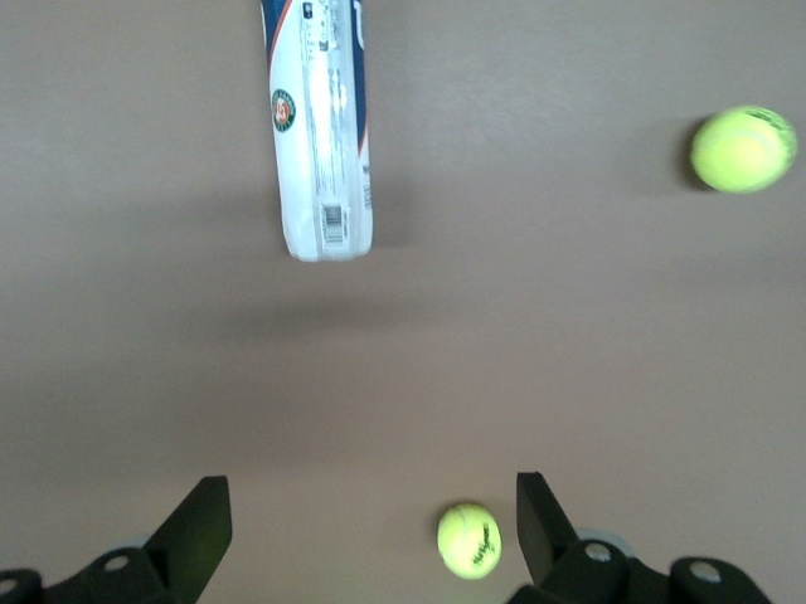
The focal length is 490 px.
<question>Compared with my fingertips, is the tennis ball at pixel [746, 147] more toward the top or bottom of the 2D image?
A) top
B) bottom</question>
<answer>A</answer>
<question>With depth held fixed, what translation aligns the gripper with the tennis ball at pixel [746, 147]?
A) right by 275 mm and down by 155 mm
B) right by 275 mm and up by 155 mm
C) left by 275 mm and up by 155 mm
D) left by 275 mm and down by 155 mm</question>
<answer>B</answer>
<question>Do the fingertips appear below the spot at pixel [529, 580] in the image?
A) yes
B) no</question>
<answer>B</answer>
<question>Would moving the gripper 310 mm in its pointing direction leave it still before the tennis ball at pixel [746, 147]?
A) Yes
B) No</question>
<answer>B</answer>
